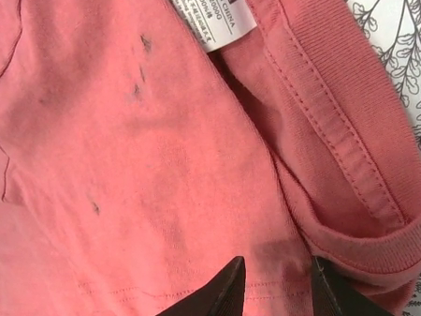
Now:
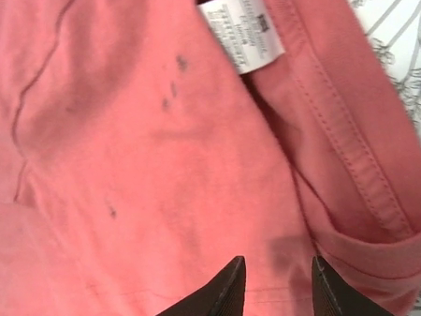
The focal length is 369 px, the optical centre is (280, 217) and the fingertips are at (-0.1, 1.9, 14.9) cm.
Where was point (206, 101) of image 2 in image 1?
[176, 84]
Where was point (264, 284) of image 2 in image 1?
[252, 279]
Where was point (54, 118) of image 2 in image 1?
[28, 111]
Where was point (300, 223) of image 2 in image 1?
[285, 214]
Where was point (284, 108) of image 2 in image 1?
[259, 88]
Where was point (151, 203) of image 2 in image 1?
[132, 198]
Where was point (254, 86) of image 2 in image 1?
[225, 65]
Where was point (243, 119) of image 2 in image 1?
[216, 102]
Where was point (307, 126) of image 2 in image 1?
[284, 106]
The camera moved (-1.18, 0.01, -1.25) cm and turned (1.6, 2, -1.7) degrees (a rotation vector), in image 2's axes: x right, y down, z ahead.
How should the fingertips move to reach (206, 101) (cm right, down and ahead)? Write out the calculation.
In image 1: (176, 84)
Lens distortion: small
Corrected for the turn = (176, 84) rotated by (-1.6, -2, 1.7) degrees = (167, 91)
Disparity in x = 167 − 206 = -39 px
Pixels from centre = 167 − 280 = -113 px
Depth = (focal length × move right − pixels from centre × move ahead) / disparity = (369 × (-1.18) − (-113) × (-1.25)) / (-39) = (-435.42 − 141.25) / (-39) = -576.67 / (-39) = 14.8 cm
Right of the camera = (x − centre x) × depth / focal length = (206 − 280) × 14.8 / 369 = -3.0 cm
Down from the camera = (y − centre y) × depth / focal length = (101 − 217) × 14.8 / 369 = -4.7 cm
Offset = (right, down, depth) − fingertips = (-3.0, -4.7, 14.8) − (-0.1, 1.9, 14.9) = (-2.9, -6.6, -0.1) cm
Between the fingers? no
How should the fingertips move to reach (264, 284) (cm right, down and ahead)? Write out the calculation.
In image 1: (252, 279)
Lens distortion: small
Corrected for the turn = (252, 279) rotated by (-1.6, -2, 1.7) degrees = (237, 289)
Disparity in x = 237 − 264 = -27 px
Pixels from centre = 237 − 280 = -43 px
Depth = (focal length × move right − pixels from centre × move ahead) / disparity = (369 × (-1.18) − (-43) × (-1.25)) / (-27) = (-435.42 − 53.75) / (-27) = -489.17 / (-27) = 18.1 cm
Right of the camera = (x − centre x) × depth / focal length = (264 − 280) × 18.1 / 369 = -0.8 cm
Down from the camera = (y − centre y) × depth / focal length = (284 − 217) × 18.1 / 369 = 3.3 cm
Offset = (right, down, depth) − fingertips = (-0.8, 3.3, 18.1) − (-0.1, 1.9, 14.9) = (-0.7, 1.4, 3.2) cm
Between the fingers? no
